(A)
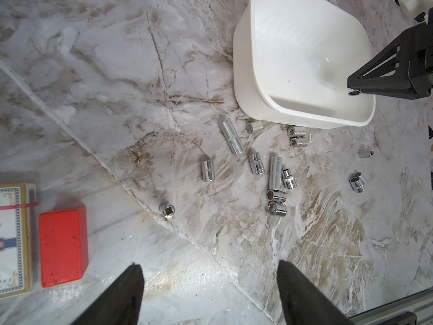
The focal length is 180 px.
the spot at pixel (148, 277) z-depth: 0.201 m
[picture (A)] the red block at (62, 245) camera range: 0.150 m
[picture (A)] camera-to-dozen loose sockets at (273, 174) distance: 0.277 m
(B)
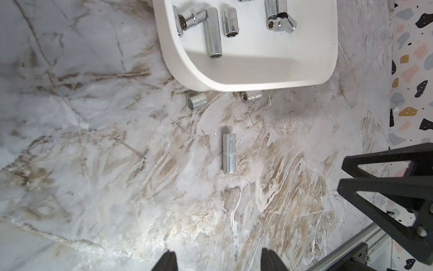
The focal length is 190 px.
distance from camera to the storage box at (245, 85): 0.187 m
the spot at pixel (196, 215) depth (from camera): 0.233 m
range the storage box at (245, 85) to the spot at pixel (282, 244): 0.266 m
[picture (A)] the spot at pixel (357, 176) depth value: 0.368 m
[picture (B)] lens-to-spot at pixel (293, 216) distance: 0.327 m
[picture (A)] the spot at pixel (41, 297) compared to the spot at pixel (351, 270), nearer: The spot at pixel (41, 297)
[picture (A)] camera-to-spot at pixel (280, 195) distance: 0.273 m
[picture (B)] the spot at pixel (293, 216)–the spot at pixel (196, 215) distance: 0.191 m
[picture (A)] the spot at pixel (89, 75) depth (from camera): 0.196 m
